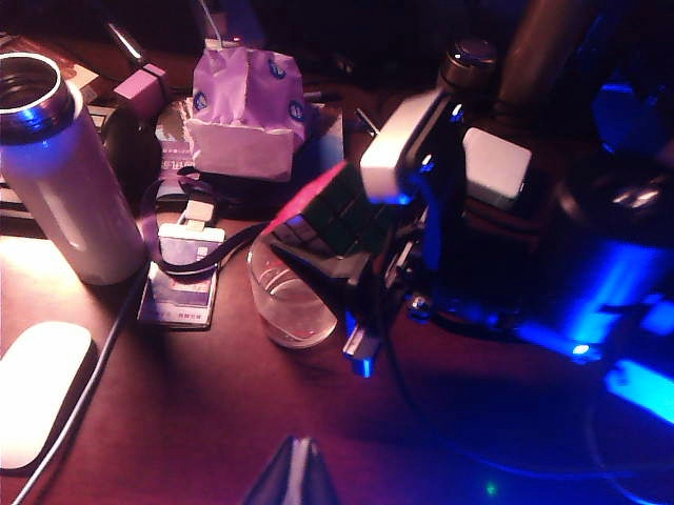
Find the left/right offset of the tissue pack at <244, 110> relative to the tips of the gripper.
88 mm left
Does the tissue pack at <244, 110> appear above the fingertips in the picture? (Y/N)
Y
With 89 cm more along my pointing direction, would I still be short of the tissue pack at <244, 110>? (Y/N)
N
